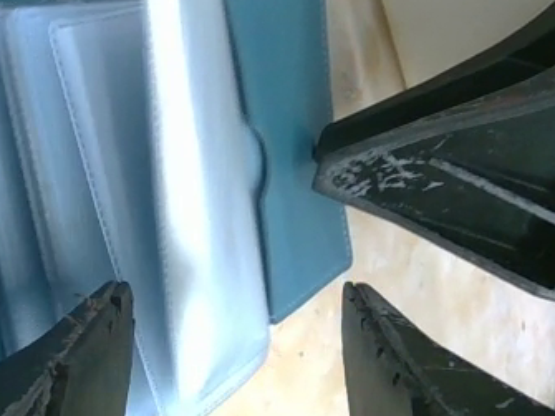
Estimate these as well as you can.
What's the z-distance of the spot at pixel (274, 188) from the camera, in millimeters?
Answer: 216 mm or so.
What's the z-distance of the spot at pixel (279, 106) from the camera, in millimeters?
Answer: 219 mm or so.
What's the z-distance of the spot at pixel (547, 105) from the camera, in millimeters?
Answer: 191 mm or so.
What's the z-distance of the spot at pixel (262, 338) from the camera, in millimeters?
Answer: 204 mm or so.
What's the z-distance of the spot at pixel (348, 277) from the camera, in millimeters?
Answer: 275 mm or so.
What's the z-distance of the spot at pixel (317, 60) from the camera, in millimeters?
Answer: 241 mm or so.
